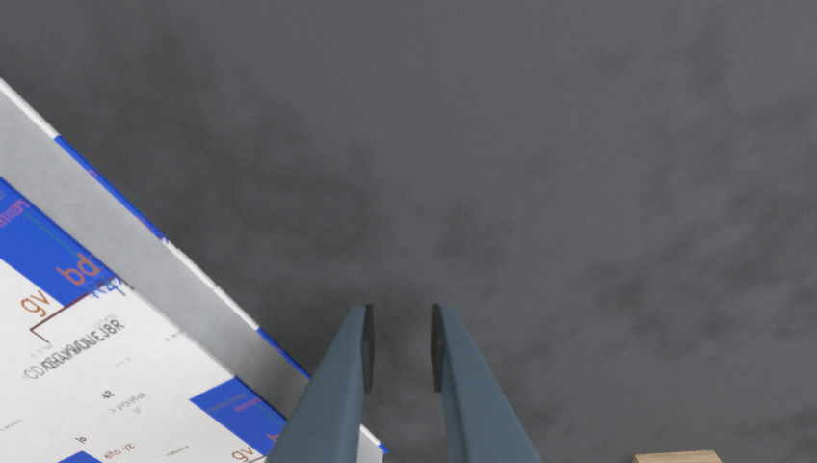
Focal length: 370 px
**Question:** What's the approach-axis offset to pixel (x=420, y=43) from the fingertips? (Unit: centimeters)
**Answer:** 1.0 cm

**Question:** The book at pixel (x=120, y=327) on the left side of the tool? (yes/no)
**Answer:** yes

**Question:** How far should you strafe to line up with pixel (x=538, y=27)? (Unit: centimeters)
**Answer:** 3.0 cm right

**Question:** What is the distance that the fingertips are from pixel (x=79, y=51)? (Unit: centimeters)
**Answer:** 10.1 cm

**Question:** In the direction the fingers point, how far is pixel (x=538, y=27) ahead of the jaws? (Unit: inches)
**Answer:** 0.4 in

